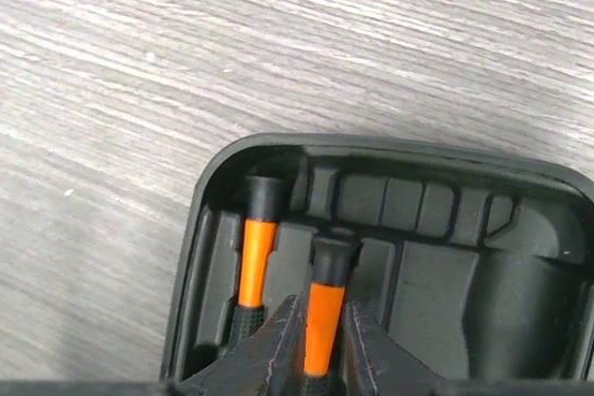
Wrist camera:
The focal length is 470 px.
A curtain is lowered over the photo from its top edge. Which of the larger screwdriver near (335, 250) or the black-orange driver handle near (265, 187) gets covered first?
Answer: the black-orange driver handle
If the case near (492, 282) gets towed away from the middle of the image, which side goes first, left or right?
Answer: right
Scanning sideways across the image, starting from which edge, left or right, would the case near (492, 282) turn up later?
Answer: left
